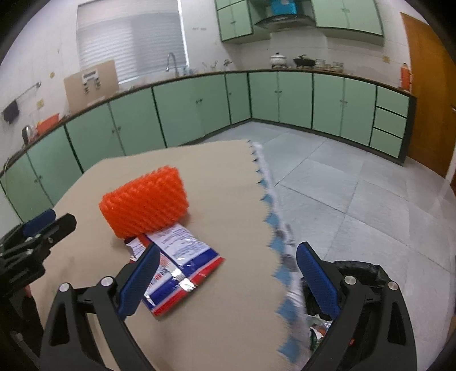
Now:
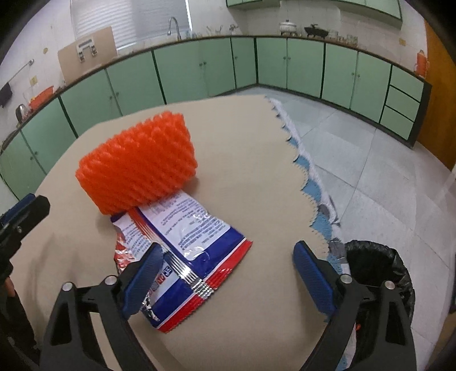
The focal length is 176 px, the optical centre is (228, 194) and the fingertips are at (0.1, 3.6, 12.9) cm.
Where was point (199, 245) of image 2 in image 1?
[187, 256]
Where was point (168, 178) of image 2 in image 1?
[167, 213]
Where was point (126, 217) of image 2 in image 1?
[136, 240]
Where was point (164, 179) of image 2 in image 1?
[165, 214]
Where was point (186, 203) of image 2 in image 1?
[180, 231]
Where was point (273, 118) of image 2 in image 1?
[251, 162]
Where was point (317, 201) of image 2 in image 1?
[276, 228]
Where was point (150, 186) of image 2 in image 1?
[155, 218]
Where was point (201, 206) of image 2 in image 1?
[190, 233]
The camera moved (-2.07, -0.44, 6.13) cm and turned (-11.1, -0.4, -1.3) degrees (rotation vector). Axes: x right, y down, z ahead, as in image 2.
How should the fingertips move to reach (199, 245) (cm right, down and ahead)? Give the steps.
Same point in image 1: (187, 256)
Lens distortion: too large to triangulate
Depth: about 11.1 cm
Right of the camera: about -1.9 cm
Down from the camera: about 3.4 cm
Offset = (right, down, depth) - fingertips = (-1.9, 3.4, 11.1) - (0.1, 3.6, 12.9) = (-2.0, -0.2, -1.8) cm
Would the fingertips close on that exact spot? maybe
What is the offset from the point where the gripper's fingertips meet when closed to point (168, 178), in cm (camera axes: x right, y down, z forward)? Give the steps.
Same point in image 1: (167, 213)
Lens distortion: small
With the camera's turn undone = (167, 213) rotated by (11.1, 0.4, 1.3) degrees = (168, 177)
Disparity in y = 177 - 178 = -1 px, too small to triangulate
Depth: about 13.8 cm
Right of the camera: about -4.9 cm
Down from the camera: about -1.3 cm
Offset = (right, down, depth) - fingertips = (-4.9, -1.3, 13.8) - (0.1, 3.6, 12.9) = (-5.0, -4.9, 0.9) cm
Would the fingertips close on that exact spot? no
